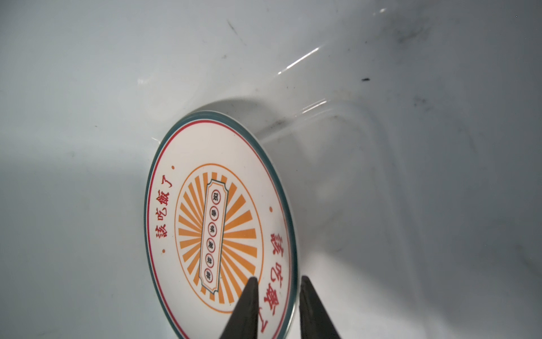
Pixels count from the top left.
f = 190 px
Seen from the camera, the orange sunburst @ (240, 233) lies at a depth of 128 millimeters.
When the spot at (169, 66) and the spot at (498, 173) are compared by camera distance, the farther is the spot at (169, 66).
The spot at (66, 128) sits deeper in the scene than the spot at (89, 69), by 36 millimeters.
Measured in 3D, the distance from the orange sunburst @ (240, 233) to the spot at (89, 69) is 120 millimeters.
From the look of it, the spot at (388, 264) is 89 millimeters from the camera.
In this image, the depth of the spot at (343, 221) is roughly 100 millimeters.
The spot at (55, 111) lies at roughly 120 millimeters from the camera.
